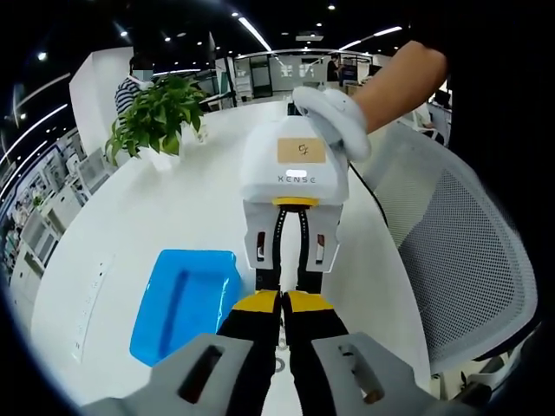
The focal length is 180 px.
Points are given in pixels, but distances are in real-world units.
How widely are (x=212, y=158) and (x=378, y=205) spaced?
0.530 metres

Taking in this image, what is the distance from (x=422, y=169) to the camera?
26.8 centimetres

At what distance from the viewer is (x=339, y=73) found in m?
4.146

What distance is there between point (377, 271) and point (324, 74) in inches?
245.64

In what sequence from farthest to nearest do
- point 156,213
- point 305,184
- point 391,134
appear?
point 156,213, point 391,134, point 305,184

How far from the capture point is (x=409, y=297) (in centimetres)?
18.6

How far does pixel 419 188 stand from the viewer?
27.9cm

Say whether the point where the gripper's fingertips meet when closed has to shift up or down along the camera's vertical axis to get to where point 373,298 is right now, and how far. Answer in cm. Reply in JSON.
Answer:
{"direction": "down", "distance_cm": 5.9}

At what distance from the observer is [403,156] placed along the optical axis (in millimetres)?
311

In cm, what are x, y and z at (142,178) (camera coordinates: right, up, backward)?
(-55.2, 12.4, -56.9)

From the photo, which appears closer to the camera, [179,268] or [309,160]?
[309,160]

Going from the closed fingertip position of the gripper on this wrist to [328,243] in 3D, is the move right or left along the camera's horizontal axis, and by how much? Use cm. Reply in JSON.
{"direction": "right", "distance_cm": 3.7}

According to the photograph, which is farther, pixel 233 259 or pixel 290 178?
pixel 233 259

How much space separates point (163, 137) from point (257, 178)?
0.550 metres

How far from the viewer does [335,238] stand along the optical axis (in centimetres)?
15.3

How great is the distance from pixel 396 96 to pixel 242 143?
587 millimetres

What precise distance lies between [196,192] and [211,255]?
10.32 inches

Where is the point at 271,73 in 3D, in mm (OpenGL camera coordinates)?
(-309, 4350, -4688)

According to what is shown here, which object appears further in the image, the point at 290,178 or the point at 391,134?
the point at 391,134

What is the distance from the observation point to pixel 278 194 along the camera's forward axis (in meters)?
0.097

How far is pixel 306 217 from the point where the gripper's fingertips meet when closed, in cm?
6.7

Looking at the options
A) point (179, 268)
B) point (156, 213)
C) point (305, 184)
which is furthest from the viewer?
point (156, 213)

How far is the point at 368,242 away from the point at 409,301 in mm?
120

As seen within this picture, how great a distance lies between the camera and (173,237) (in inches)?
12.49

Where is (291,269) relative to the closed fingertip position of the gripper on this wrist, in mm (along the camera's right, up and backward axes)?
(11, -27, -136)

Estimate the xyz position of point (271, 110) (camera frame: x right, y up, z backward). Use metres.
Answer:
(-0.066, 0.678, -1.130)

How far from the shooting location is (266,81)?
490.4cm
